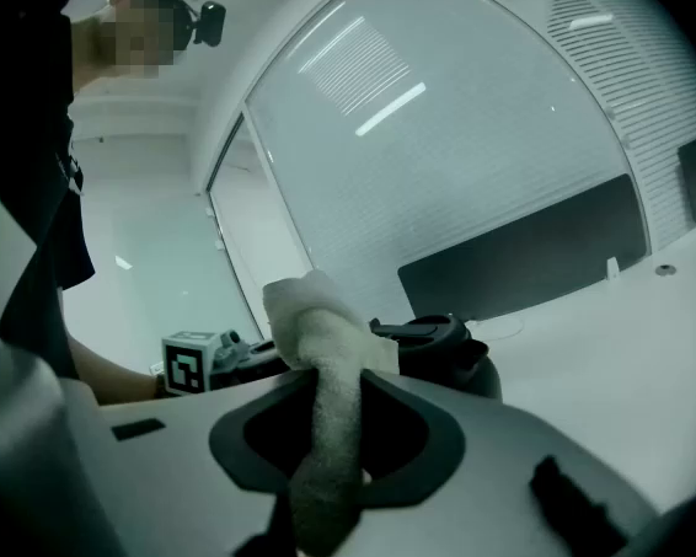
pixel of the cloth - column 321, row 333
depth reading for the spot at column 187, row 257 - 124.4 centimeters
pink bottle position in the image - no pink bottle in view
